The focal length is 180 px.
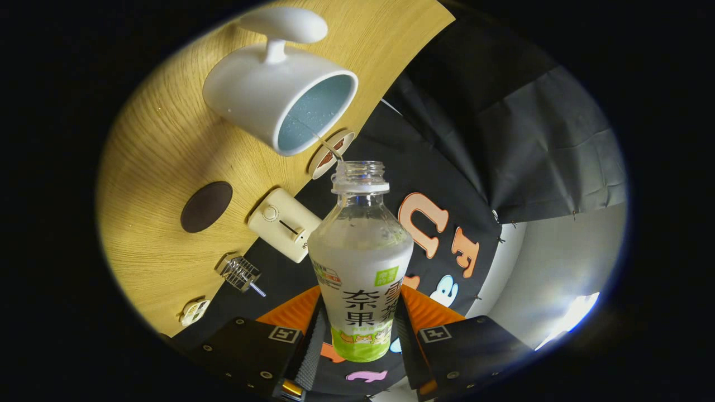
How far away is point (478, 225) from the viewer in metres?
1.10

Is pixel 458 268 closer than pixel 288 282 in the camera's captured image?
No

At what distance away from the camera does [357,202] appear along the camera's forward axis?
3.65 inches

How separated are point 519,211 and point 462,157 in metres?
0.79

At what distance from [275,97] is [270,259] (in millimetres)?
627

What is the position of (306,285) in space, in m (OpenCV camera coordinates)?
(-0.196, 0.313, 0.572)

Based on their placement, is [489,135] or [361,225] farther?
[489,135]

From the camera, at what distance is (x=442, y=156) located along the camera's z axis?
42.08 inches

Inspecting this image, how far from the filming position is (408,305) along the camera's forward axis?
0.10m

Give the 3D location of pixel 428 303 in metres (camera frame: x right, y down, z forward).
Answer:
(0.044, 0.072, 0.100)

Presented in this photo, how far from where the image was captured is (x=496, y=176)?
995 millimetres

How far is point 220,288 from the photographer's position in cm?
44.4

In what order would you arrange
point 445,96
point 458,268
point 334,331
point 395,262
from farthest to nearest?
point 458,268, point 445,96, point 334,331, point 395,262

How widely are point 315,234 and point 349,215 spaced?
0.02 meters

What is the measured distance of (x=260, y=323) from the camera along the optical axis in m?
0.07

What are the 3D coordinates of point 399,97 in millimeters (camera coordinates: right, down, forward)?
(213, -728, 852)

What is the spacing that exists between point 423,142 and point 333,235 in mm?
1119

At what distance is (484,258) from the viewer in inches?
42.33

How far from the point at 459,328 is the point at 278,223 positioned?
35.3 cm

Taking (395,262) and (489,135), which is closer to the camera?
(395,262)

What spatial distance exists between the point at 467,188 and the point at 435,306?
4.135 feet

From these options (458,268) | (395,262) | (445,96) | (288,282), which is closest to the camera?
(395,262)

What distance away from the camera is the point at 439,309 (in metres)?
0.09
